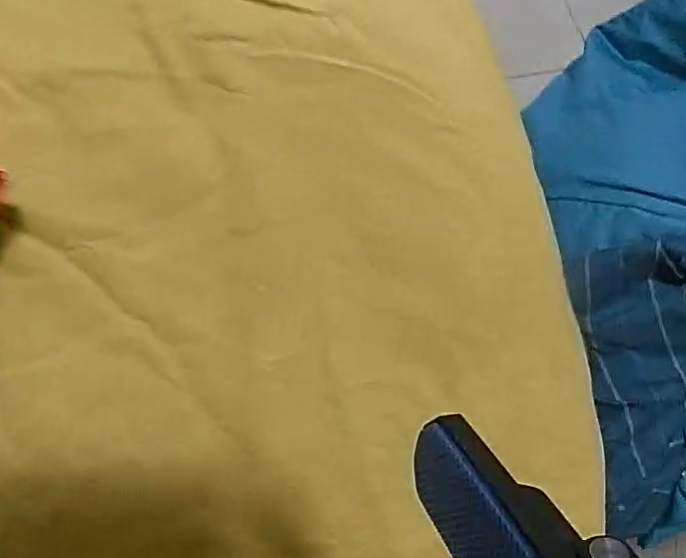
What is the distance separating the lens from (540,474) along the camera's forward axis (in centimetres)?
25.3

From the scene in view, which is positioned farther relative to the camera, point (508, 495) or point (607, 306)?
point (607, 306)

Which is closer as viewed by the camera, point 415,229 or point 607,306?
point 415,229

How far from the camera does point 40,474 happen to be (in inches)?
8.30

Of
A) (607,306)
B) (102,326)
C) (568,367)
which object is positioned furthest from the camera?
(607,306)

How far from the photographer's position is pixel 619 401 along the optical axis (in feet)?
1.864

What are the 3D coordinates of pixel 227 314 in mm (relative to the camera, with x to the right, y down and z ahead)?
(-43, 13, 229)

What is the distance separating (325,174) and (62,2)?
134mm

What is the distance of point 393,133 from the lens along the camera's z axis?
0.243m

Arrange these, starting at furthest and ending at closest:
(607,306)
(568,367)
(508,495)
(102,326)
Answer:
(607,306)
(568,367)
(102,326)
(508,495)

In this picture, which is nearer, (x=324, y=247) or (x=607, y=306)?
(x=324, y=247)

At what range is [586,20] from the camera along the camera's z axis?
1.145m

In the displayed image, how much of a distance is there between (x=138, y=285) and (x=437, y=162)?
12.8 cm

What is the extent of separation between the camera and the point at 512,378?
0.250 m

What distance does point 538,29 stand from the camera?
111.0 cm

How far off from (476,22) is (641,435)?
47.9 cm

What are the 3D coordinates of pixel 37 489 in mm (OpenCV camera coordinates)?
(-114, 85, 210)

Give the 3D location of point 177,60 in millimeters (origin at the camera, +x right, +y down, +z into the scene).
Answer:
(-64, -88, 231)

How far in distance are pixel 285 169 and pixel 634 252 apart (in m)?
0.417

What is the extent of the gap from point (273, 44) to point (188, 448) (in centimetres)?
16.3

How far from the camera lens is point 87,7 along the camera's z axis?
8.87 inches

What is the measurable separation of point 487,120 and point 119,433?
19.6cm

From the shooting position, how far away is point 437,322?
0.796ft
